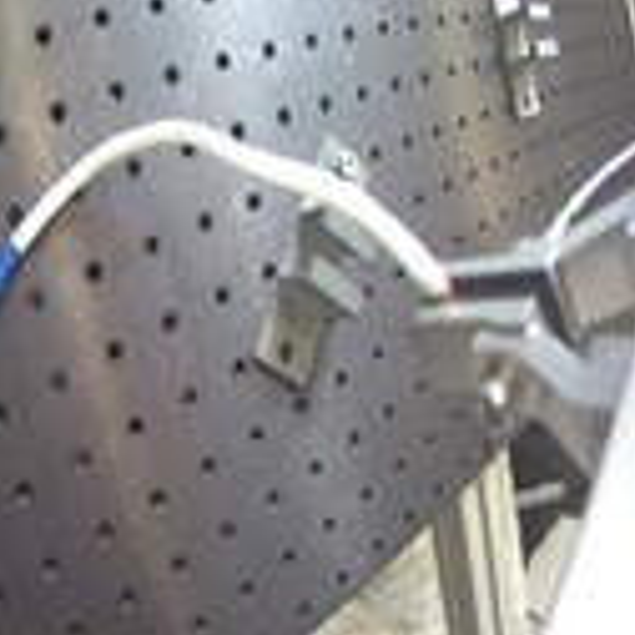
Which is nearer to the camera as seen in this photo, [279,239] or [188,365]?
[188,365]

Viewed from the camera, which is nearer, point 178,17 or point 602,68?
point 178,17

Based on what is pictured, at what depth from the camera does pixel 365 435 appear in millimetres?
266

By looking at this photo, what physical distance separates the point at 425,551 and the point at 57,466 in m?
0.360

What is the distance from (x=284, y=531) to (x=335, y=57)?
0.175 metres

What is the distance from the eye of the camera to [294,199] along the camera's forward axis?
0.242 m

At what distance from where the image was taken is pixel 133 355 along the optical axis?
7.93 inches

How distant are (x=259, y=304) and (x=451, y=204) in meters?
0.132

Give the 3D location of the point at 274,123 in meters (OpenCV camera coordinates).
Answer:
(-0.020, -0.067, 0.236)

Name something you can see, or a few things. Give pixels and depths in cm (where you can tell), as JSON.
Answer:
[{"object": "fixture", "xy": [304, 294], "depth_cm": 23.7}, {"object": "cable", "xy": [224, 148]}]

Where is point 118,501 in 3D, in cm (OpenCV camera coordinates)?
(-8.0, 5.5, 19.8)

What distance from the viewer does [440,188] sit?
0.296m

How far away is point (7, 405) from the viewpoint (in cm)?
17.4

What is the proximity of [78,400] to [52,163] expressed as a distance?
2.72 inches

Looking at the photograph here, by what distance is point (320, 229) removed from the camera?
23.8 cm

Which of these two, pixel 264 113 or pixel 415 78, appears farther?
pixel 415 78

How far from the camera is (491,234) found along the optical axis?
32.2 centimetres

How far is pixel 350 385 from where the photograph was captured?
0.261 metres
